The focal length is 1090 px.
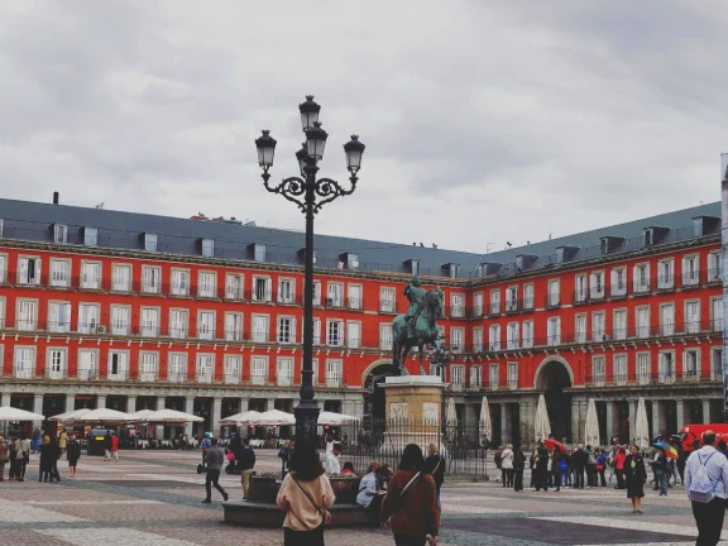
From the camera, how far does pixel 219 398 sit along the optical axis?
72043 millimetres

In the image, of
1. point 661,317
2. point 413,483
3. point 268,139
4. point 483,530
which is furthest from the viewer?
point 661,317

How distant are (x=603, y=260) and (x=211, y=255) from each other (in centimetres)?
2571

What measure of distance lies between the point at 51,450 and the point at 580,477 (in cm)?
1444

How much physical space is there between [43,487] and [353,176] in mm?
12129

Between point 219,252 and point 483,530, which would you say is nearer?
point 483,530

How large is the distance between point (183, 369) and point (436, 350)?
40.9 metres

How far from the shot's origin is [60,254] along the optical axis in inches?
2685

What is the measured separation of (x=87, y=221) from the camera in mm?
71342

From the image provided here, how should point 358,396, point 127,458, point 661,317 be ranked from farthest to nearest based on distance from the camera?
point 358,396, point 661,317, point 127,458

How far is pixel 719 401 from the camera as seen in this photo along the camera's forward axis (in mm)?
59903

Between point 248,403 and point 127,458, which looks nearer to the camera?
point 127,458

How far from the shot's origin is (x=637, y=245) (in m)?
67.9

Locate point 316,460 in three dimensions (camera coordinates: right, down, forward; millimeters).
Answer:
(-399, 1582, 9141)

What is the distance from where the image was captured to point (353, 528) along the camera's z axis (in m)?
16.3

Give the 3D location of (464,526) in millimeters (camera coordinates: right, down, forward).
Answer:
(1564, 3946, 16797)

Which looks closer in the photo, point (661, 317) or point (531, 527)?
point (531, 527)

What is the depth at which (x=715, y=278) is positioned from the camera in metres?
60.4

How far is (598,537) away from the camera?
15417mm

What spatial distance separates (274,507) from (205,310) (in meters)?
56.7

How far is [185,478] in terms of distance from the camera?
3094 cm

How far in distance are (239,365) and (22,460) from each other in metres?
44.4

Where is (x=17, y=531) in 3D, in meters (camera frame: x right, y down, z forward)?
(-4.82, 3.59, 15.19)
